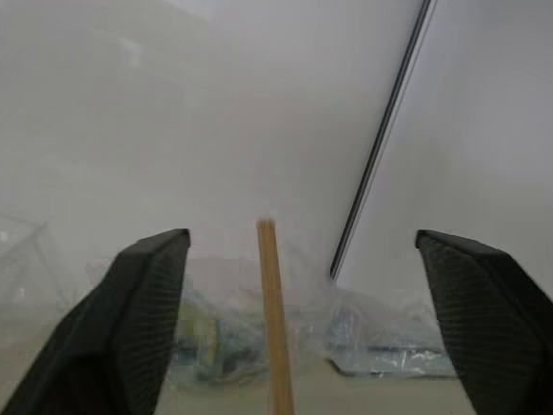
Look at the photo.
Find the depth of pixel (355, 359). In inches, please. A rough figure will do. ~21 inches
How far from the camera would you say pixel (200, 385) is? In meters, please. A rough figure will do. ~0.39 meters
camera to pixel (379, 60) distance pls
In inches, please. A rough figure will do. ~35 inches
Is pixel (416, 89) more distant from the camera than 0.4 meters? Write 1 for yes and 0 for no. 1
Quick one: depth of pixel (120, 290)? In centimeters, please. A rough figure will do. ~7 centimeters
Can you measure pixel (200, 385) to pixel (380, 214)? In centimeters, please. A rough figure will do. ~65 centimeters
